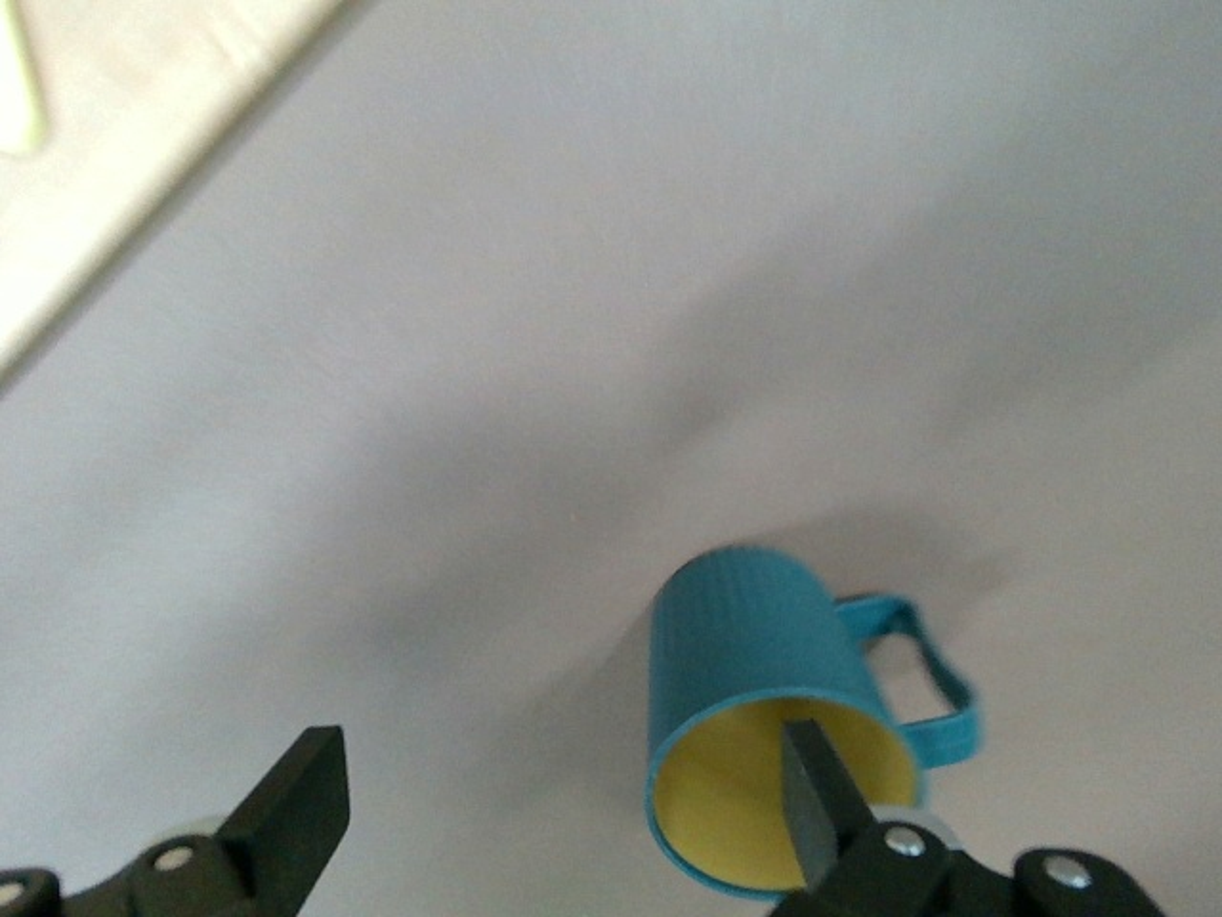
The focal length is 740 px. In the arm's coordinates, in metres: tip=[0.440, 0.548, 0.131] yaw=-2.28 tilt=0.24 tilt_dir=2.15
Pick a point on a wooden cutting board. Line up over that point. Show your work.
Wooden cutting board: at (121, 90)
Going straight down, the gripper lands at: (608, 492)
Error right in the image: about -0.146 m
Error up in the image: about 0.144 m
Image right, in the arm's axes = (cos(yaw), sin(yaw)) = (cos(-2.28), sin(-2.28)) = (-0.651, -0.759)
Image up, in the arm's axes = (-sin(yaw), cos(yaw)) = (0.759, -0.651)
Move = error right * image right + error up * image up = -0.146 * (-0.651, -0.759) + 0.144 * (0.759, -0.651) = (0.204, 0.017) m
Goal = tip + move = (0.440, 0.548) + (0.204, 0.017) = (0.644, 0.565) m
Length of the move = sqrt(0.204^2 + 0.017^2) = 0.205 m
Lined up to begin with (within 0.02 m)? 0.205 >= 0.02, so no
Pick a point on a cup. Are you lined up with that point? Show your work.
Cup: at (753, 644)
Going straight down, the gripper lands at: (608, 492)
Error right in the image: about 0.050 m
Error up in the image: about -0.018 m
Image right, in the arm's axes = (cos(yaw), sin(yaw)) = (cos(-2.28), sin(-2.28)) = (-0.651, -0.759)
Image up, in the arm's axes = (-sin(yaw), cos(yaw)) = (0.759, -0.651)
Move = error right * image right + error up * image up = 0.050 * (-0.651, -0.759) + (-0.018) * (0.759, -0.651) = (-0.046, -0.026) m
Goal = tip + move = (0.440, 0.548) + (-0.046, -0.026) = (0.394, 0.522) m
Length of the move = sqrt((-0.046)^2 + (-0.026)^2) = 0.053 m
Lined up (within 0.02 m)? 0.053 >= 0.02, so no
